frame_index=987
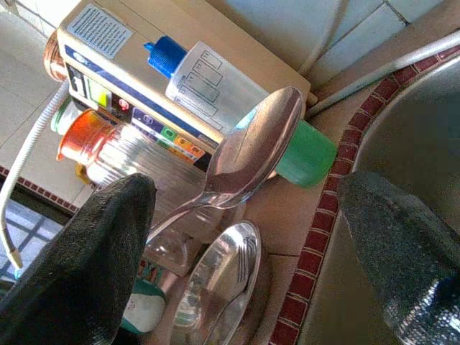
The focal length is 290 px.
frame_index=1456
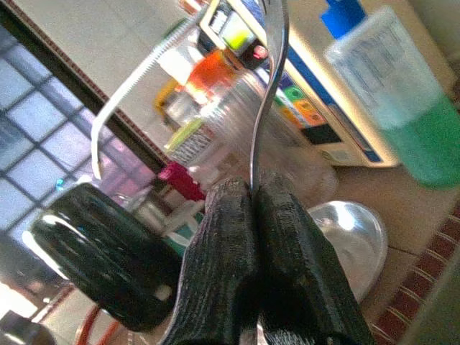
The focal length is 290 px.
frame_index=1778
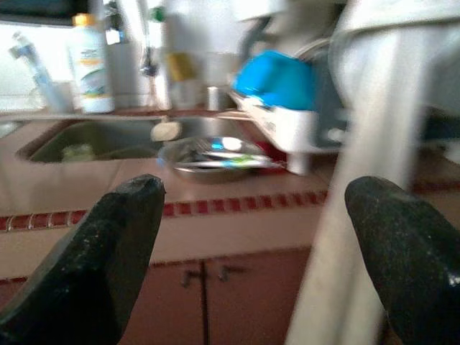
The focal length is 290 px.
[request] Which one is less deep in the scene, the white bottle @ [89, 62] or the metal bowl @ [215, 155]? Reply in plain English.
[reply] Looking at the white bottle @ [89, 62] and the metal bowl @ [215, 155], the camera sits closer to the metal bowl.
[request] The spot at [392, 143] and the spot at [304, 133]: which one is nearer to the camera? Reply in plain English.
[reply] The spot at [392, 143] and the spot at [304, 133] differ in depth, and the closer of them is the spot at [392, 143].
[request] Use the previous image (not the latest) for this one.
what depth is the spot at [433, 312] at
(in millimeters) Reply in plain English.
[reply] From the look of it, the spot at [433, 312] is 220 mm from the camera.
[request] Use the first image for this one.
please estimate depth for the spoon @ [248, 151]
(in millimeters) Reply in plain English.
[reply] Measured from the camera, the spoon @ [248, 151] is 138 mm away.
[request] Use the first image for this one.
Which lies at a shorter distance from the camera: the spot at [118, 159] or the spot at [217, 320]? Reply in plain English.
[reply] Of the spot at [118, 159] and the spot at [217, 320], the lower depth value goes to the spot at [217, 320].
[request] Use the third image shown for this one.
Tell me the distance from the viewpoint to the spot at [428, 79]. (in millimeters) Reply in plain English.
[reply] In camera coordinates, the spot at [428, 79] has a depth of 287 mm.
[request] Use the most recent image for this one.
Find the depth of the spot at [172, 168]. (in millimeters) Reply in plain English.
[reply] The range from the camera to the spot at [172, 168] is 396 mm.
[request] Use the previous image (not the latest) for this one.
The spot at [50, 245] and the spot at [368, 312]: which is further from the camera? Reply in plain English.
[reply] Between the spot at [368, 312] and the spot at [50, 245], the one that lies farther from the camera is the spot at [50, 245].
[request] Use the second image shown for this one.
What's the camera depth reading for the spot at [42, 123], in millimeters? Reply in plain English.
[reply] In camera coordinates, the spot at [42, 123] has a depth of 888 mm.
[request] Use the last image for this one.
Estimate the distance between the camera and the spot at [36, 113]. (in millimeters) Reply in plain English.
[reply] The camera is separated from the spot at [36, 113] by 755 mm.
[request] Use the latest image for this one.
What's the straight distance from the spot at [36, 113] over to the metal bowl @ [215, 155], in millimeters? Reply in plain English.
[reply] Between the spot at [36, 113] and the metal bowl @ [215, 155], the distance is 603 mm.
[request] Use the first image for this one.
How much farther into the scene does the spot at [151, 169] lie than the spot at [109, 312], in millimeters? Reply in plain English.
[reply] The difference in camera distance, the spot at [151, 169] minus the spot at [109, 312], is 310 mm.
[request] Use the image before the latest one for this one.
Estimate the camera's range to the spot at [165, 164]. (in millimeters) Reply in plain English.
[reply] The range from the camera to the spot at [165, 164] is 898 mm.
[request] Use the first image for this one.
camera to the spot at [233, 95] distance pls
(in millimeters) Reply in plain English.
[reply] From the lens, the spot at [233, 95] is about 249 mm away.
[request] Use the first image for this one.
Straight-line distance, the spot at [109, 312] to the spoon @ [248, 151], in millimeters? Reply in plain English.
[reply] The spot at [109, 312] and the spoon @ [248, 151] sit about 91 mm from each other.
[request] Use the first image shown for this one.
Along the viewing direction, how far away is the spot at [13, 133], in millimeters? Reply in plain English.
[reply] The camera sees the spot at [13, 133] at a depth of 791 mm.
